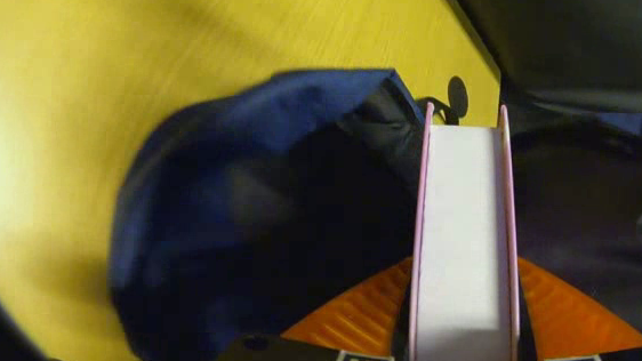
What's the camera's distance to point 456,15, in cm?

about 39 centimeters

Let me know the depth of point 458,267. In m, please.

about 0.10 meters

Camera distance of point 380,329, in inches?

about 4 inches

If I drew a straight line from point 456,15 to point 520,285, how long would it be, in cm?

about 41 centimeters

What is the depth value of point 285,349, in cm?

about 8 centimeters

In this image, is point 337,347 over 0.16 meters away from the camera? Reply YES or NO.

NO

